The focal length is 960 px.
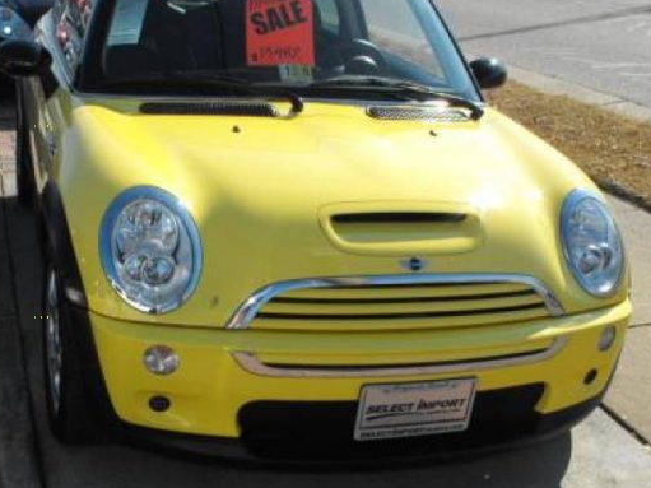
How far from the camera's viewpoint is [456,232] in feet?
9.32

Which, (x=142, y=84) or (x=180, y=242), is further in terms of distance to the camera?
(x=142, y=84)

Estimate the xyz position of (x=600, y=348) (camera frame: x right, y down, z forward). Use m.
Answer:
(0.83, 0.32, 2.94)

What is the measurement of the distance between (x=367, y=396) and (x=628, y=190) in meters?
3.69

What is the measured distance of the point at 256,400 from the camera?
8.61 ft

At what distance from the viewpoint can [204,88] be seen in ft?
11.9

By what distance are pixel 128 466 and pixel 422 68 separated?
2025mm

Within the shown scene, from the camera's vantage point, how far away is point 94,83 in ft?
11.8

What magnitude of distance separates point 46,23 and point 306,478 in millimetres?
3042

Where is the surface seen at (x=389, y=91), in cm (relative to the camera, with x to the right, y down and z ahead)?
(25, -60, 380)

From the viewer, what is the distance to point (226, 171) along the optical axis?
294cm

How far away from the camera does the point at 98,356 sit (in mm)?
2684

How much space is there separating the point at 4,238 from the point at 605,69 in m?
7.07

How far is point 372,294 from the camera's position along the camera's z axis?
2685 millimetres

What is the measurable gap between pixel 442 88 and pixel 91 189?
64.2 inches

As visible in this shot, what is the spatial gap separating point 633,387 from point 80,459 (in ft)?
6.79

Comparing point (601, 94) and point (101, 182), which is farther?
point (601, 94)

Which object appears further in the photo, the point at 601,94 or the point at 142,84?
the point at 601,94

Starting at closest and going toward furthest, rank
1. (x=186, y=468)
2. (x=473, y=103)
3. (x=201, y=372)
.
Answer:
(x=201, y=372) → (x=186, y=468) → (x=473, y=103)

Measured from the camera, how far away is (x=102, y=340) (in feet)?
8.73

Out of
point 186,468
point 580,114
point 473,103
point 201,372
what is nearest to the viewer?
point 201,372

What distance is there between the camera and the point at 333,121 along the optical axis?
3.47 meters

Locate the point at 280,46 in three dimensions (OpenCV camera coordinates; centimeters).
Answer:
(-18, -78, 382)
